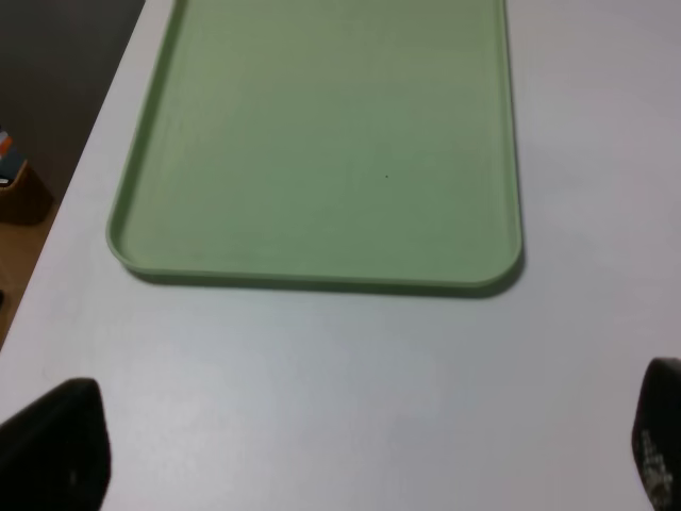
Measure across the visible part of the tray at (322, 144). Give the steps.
Actual size ≈ 25.8 cm
Edges: (132, 146), (513, 146)
Apparent size = 513 − 132 = 381 px
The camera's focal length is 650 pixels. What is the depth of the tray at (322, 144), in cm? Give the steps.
Distance from the camera = focal length × actual size / apparent size = 650 × 25.8 / 381 = 44.0 cm
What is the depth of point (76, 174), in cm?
44.3
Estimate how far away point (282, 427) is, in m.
0.347
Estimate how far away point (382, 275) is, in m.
0.392
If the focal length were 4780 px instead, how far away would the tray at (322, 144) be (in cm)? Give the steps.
Distance from the camera = focal length × actual size / apparent size = 4780 × 25.8 / 381 = 323.7 cm
